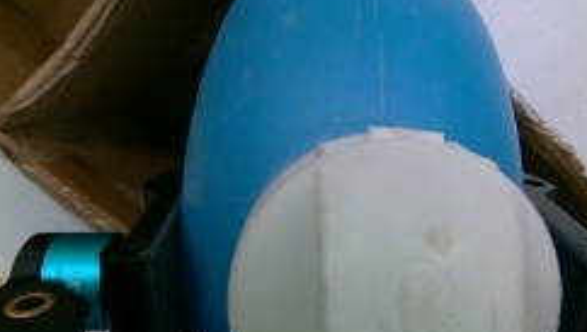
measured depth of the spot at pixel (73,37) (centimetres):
12.4
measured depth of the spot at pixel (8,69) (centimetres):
17.8
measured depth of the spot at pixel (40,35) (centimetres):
25.8
